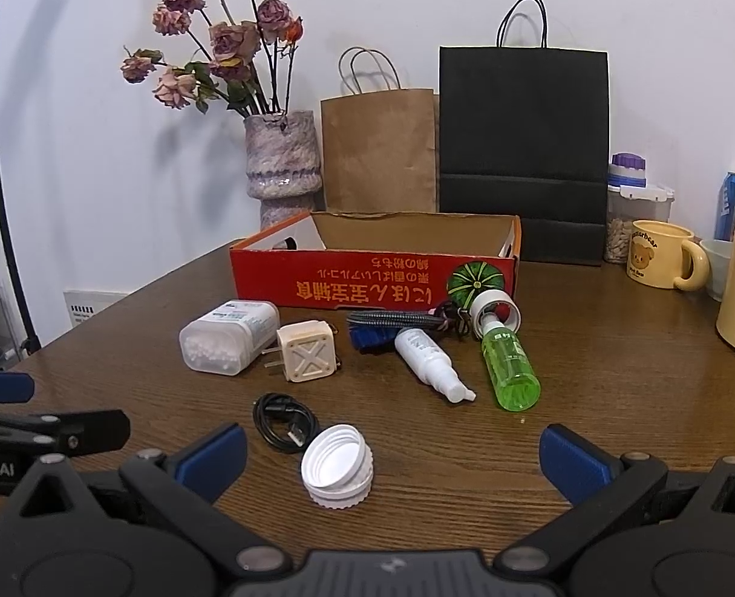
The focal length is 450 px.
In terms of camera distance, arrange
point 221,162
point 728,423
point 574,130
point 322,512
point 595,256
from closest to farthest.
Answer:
point 322,512
point 728,423
point 574,130
point 595,256
point 221,162

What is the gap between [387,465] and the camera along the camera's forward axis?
0.27 m

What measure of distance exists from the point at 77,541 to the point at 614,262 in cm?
71.3

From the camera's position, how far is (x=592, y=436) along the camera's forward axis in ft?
0.88

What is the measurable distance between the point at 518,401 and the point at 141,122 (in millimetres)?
1017

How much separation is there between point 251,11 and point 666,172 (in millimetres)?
829

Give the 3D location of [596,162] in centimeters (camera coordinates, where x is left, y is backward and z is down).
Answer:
(-32.4, -56.4, -19.9)

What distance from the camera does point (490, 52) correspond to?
56.8 centimetres

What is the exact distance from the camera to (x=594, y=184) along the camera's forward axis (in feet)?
1.89

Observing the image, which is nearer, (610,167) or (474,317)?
(474,317)

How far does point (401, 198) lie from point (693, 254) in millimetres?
452

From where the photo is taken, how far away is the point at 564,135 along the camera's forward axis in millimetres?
570

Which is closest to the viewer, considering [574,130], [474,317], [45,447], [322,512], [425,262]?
[45,447]

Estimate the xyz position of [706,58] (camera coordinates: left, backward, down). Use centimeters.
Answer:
(-56.9, -52.3, -42.5)

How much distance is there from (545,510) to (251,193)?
68.2 cm

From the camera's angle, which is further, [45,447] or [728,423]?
[728,423]

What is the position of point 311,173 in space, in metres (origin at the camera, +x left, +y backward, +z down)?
(0.097, -0.749, -0.215)

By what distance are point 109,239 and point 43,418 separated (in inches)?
44.39

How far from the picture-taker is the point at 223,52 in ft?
1.90

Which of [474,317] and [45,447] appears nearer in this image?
[45,447]

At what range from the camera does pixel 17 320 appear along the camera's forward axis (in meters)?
1.40

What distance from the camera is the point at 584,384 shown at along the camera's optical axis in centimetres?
33.0

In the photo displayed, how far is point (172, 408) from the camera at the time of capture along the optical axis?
0.34 m
